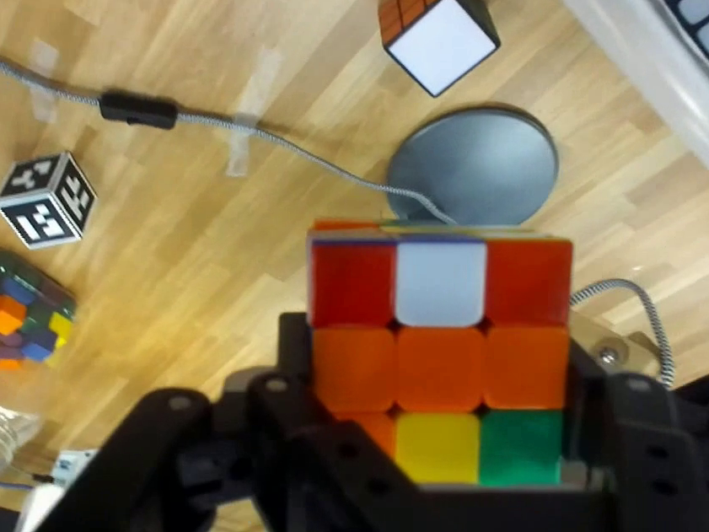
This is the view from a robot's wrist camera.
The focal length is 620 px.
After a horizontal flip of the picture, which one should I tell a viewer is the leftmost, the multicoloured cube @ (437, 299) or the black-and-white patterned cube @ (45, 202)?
The multicoloured cube
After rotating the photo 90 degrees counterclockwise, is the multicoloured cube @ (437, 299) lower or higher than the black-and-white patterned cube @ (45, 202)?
Higher
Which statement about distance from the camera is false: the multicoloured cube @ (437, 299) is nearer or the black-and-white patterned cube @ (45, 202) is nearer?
The black-and-white patterned cube is nearer
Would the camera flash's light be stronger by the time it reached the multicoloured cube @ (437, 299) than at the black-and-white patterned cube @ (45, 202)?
Yes
